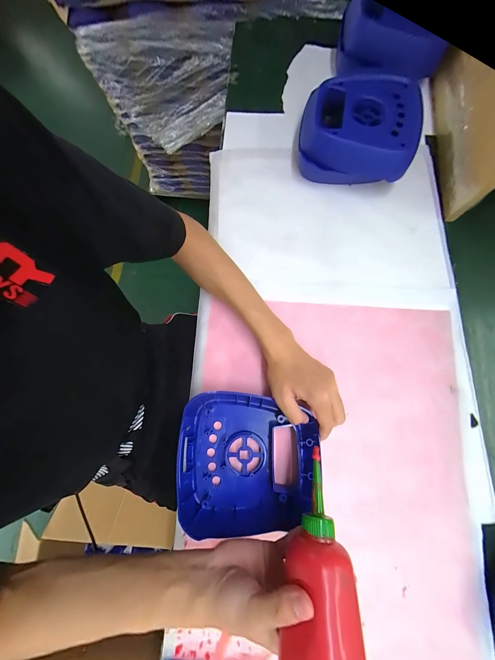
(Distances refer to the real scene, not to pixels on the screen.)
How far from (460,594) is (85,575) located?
0.443 metres

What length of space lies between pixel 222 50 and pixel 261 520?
41.67 inches

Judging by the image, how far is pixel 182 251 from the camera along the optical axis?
0.319m

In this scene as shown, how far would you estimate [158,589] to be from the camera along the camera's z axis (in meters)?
0.229

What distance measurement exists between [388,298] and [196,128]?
95.9 cm

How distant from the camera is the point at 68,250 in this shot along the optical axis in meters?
0.231

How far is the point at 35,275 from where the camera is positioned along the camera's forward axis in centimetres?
20.9

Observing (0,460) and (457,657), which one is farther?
(457,657)

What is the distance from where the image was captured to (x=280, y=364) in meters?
0.286

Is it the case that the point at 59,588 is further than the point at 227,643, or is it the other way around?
the point at 227,643

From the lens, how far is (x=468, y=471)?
1.015 feet

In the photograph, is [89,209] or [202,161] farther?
[202,161]

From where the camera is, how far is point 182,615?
218 millimetres

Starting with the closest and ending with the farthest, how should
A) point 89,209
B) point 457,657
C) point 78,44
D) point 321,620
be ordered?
point 321,620, point 89,209, point 457,657, point 78,44

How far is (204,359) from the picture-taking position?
13.88 inches

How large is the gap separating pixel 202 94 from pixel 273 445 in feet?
3.676

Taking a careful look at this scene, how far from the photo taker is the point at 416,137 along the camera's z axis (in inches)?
14.01

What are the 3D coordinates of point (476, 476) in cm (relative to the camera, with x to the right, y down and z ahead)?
(31.4, 20.0, 30.8)

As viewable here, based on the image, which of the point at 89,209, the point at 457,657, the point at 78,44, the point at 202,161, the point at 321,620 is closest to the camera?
the point at 321,620

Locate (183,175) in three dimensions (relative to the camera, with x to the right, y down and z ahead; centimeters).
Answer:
(-31.1, -74.9, 109.1)

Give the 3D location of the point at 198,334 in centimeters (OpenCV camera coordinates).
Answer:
(-7.8, 0.7, 35.8)

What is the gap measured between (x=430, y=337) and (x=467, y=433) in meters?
0.142

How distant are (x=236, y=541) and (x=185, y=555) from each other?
60 millimetres
